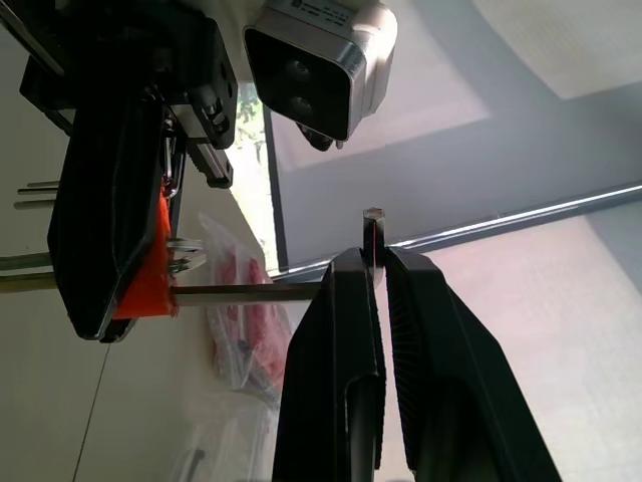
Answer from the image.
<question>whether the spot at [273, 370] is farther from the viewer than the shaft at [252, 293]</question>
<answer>Yes.</answer>
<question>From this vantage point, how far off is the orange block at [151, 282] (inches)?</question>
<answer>The depth is 4 in.</answer>
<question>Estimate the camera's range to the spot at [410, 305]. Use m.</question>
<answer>0.07 m or so.</answer>
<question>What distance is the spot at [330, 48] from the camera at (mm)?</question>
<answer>It's 114 mm away.</answer>
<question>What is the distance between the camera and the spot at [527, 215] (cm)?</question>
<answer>79 cm, roughly.</answer>
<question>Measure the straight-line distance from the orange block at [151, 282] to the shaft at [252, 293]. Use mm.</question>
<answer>~27 mm</answer>
